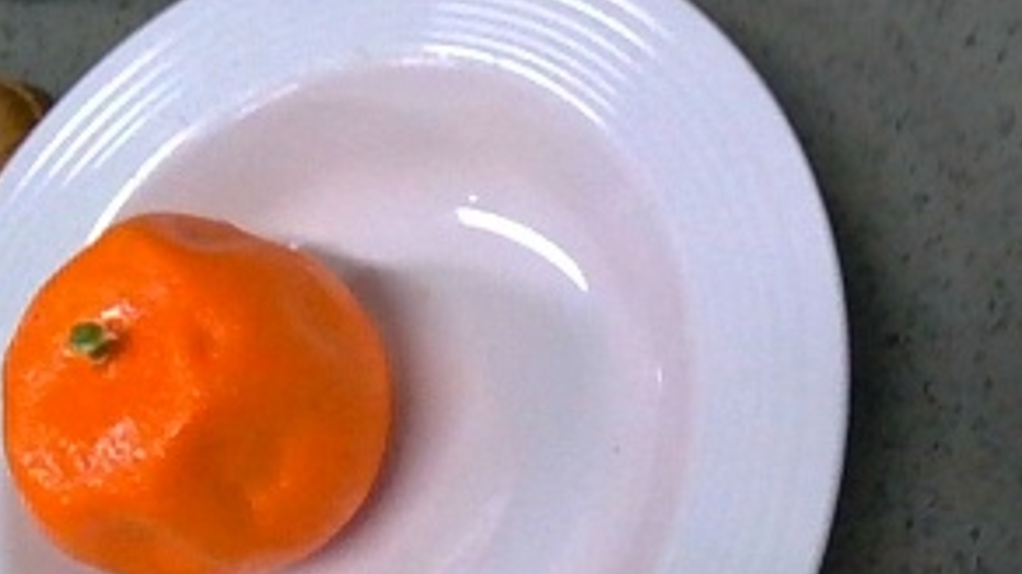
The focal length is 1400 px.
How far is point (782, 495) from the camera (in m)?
0.241
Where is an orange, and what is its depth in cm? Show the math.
Location: (194, 372)
Edge pixels: (1, 399), (390, 399)
Span in pixels = 390 - 1 = 389 px
Real span: about 7.2 cm
Depth = focal length * real span / span in pixels = 1400 * 7.2 / 389 = 25.9 cm
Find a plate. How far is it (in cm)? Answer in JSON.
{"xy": [558, 187], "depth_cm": 29.6}
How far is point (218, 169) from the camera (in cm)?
31.6
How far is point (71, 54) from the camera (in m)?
0.383
